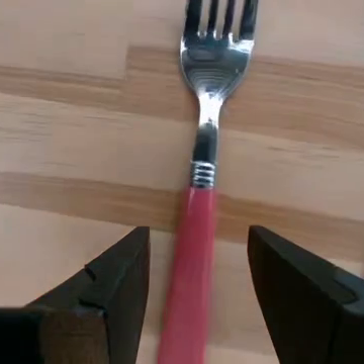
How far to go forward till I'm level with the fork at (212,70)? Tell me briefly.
The approach depth from the fingertips to the fork at (212,70) is about 4.1 centimetres.

